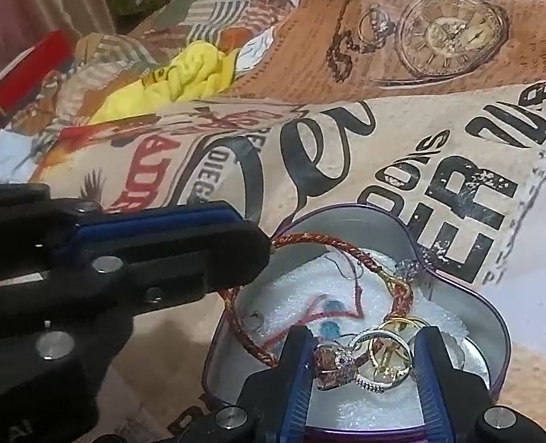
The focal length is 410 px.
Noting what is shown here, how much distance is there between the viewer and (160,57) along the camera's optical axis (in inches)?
33.40

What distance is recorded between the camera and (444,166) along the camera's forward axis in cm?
19.4

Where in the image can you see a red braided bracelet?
(318,241)

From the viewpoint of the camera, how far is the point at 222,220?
4.45 inches

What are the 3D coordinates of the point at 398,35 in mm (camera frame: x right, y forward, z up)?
(133, 416, 212)

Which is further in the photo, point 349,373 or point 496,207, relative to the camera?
point 496,207

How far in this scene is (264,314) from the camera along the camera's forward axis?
0.150 meters

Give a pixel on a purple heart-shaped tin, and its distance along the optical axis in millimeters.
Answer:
(496, 344), 114 millimeters

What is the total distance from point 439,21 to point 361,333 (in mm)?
407

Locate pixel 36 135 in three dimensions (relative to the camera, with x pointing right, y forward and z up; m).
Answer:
(-0.475, 0.710, 0.168)

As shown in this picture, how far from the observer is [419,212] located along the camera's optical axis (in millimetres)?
191

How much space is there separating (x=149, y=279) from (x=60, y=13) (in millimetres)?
1828

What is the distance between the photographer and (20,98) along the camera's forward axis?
897 millimetres

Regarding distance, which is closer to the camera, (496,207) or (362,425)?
(362,425)

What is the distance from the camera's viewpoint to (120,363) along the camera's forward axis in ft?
0.588

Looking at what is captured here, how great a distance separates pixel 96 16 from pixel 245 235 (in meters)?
1.826

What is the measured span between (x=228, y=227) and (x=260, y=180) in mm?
141

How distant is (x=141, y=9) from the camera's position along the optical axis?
1.431m

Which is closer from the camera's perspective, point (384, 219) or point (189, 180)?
point (384, 219)
